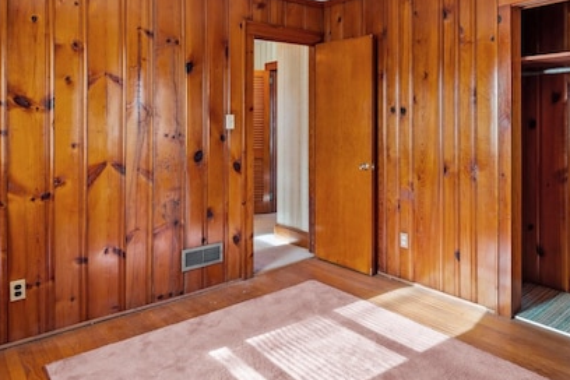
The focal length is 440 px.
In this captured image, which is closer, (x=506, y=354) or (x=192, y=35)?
(x=506, y=354)

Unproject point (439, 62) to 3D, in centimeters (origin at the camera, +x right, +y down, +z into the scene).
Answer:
(116, -96, 313)

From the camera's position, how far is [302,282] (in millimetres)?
3679

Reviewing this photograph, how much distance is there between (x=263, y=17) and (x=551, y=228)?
2927mm

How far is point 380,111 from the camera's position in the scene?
3693mm

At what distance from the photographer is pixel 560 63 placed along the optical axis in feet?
10.0

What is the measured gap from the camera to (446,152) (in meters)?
3.16

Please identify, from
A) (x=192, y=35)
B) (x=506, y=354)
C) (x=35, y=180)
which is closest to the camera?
(x=506, y=354)

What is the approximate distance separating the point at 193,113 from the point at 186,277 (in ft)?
4.09

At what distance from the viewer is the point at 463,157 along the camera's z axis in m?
3.04

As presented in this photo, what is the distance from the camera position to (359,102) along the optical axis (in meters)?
3.73

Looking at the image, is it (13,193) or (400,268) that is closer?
(13,193)

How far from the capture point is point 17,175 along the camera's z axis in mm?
2773

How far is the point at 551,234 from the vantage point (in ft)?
10.8

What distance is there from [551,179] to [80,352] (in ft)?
11.3

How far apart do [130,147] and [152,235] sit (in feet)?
2.13

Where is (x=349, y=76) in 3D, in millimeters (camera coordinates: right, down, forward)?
(581, -1006, 3787)

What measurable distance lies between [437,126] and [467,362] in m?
1.66

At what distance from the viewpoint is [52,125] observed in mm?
2857

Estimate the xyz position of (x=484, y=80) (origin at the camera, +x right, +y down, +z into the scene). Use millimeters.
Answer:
(1365, -750, 2845)

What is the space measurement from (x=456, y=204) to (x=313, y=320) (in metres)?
1.31

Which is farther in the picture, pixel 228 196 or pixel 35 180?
pixel 228 196

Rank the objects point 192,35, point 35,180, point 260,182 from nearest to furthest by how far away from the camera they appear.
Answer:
point 35,180
point 192,35
point 260,182
